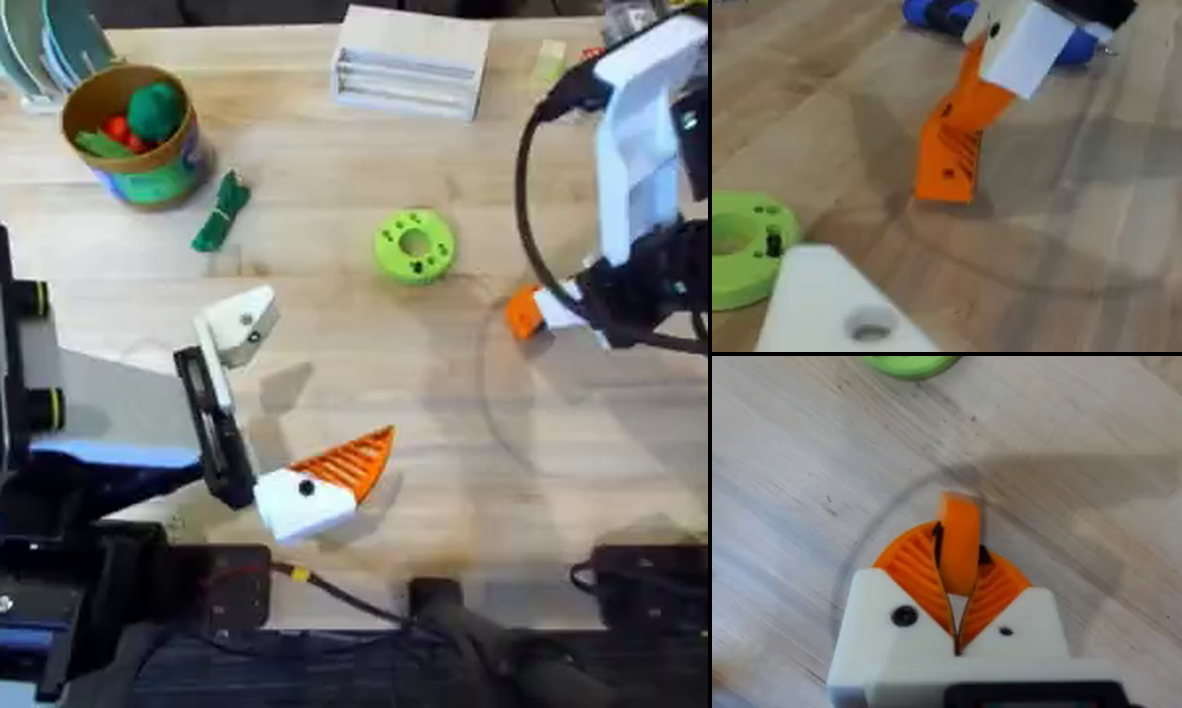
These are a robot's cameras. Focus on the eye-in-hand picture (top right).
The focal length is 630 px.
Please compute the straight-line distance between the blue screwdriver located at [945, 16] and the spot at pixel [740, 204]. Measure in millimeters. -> That's roughly 337 mm.
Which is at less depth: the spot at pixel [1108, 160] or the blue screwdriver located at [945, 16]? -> That's the spot at pixel [1108, 160].
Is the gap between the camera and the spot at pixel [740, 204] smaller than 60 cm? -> Yes.
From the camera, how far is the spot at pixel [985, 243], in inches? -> The spot at pixel [985, 243] sits about 16.5 in away.
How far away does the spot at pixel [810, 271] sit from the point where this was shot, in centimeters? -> 17.1 cm from the camera.
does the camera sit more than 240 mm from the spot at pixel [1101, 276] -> Yes.
